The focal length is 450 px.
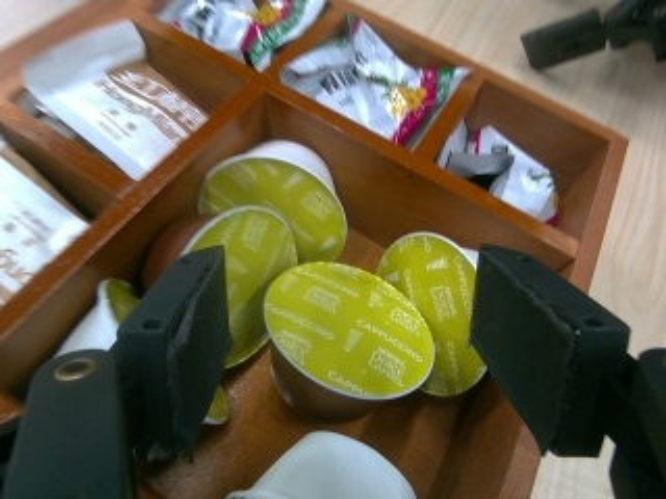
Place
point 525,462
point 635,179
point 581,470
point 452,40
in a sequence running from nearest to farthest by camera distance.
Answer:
point 525,462 → point 581,470 → point 635,179 → point 452,40

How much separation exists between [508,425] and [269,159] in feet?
0.338

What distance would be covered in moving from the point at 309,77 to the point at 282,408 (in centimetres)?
12.2

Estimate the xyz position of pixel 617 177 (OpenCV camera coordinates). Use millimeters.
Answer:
(102, -26, 168)

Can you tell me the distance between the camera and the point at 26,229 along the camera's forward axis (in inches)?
5.24

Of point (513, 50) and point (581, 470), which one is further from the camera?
point (513, 50)

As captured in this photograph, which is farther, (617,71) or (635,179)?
(617,71)

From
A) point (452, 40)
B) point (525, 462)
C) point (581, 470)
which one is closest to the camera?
point (525, 462)

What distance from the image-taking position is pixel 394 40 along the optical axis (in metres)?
0.192

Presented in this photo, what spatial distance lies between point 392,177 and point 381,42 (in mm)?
70

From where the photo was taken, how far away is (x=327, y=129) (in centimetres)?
15.9

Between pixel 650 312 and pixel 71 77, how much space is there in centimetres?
24.9

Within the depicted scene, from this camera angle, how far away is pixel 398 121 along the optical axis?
0.178m

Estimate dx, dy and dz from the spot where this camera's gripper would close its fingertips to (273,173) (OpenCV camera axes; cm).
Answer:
(-2.2, -3.2, 3.1)

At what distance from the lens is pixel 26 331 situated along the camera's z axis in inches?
4.27

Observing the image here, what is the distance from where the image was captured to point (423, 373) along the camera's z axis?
0.417 feet

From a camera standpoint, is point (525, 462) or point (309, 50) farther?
point (309, 50)

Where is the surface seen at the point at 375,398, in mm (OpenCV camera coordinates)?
(11, 39, 119)

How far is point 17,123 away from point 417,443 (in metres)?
0.166

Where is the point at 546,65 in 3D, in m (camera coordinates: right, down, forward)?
(0.125, -0.108, 0.271)

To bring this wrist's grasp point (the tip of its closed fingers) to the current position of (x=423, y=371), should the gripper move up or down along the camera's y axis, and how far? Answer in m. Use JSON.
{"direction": "down", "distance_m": 0.027}

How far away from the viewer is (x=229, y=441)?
144mm

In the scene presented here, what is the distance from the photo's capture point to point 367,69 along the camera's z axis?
0.190 m

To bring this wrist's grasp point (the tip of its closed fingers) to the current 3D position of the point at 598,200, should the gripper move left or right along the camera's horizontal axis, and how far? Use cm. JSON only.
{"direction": "right", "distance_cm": 8.8}

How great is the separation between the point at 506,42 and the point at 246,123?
20.8cm

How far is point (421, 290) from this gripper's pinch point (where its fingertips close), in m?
0.045

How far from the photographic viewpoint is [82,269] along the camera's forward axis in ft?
0.383
